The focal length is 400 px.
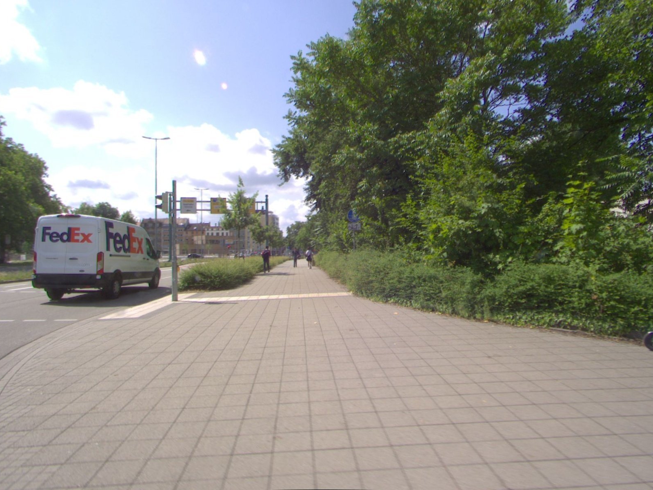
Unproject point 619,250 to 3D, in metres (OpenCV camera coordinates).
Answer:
(5.35, 0.11, 7.38)

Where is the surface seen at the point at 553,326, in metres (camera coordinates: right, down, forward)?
(3.78, 1.32, 6.72)

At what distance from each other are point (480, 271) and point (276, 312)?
15.1 feet

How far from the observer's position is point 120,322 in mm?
8387

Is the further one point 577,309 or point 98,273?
point 98,273

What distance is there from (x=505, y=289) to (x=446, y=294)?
1.16 m

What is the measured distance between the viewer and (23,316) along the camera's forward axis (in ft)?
30.5

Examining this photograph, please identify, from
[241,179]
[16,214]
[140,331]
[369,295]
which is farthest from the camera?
[16,214]

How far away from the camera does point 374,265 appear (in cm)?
1109

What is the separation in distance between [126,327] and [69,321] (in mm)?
1930

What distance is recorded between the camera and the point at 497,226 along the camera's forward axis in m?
8.04

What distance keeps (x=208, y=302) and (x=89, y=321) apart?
338 centimetres

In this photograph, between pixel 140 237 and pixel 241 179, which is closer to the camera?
pixel 140 237

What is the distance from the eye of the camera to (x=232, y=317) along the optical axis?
8.68 m

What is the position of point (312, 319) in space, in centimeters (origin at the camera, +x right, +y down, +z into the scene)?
(-28, 143, 797)

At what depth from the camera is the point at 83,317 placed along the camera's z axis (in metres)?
9.14

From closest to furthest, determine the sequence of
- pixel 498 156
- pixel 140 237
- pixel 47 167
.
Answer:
1. pixel 498 156
2. pixel 140 237
3. pixel 47 167

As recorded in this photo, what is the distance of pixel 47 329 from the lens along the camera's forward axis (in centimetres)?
781

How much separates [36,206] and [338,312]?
2217 inches

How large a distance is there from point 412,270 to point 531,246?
250 cm

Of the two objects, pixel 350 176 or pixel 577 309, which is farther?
pixel 350 176

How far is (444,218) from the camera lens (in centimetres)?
948

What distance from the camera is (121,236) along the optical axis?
1315 cm
